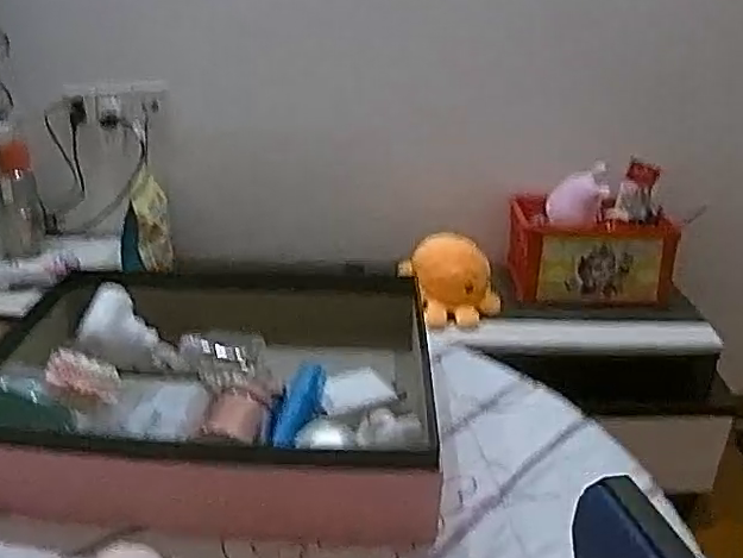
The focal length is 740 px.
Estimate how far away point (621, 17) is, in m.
1.314
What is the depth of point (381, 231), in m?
1.558
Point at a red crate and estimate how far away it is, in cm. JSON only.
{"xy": [593, 257], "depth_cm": 128.5}
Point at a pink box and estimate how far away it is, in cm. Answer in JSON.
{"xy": [183, 489], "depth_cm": 35.6}
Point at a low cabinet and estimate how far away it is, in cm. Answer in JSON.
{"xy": [587, 346], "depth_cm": 117.0}
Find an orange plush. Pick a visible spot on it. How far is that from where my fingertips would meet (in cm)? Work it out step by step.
Where the fingertips would meet: pixel (268, 476), depth ≈ 12.9 cm
Orange plush: pixel (453, 275), depth ≈ 125.6 cm
Forward = object depth − fingertip depth = 125.6 − 12.9 = 112.7 cm
Right of the fingertips ≈ 33.3 cm
Down from the fingertips ≈ -3.5 cm
Straight-line distance = √(forward² + right² + down²) = √(112.7² + 33.3² + (-3.5)²) = 117.6 cm
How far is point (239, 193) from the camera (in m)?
1.578
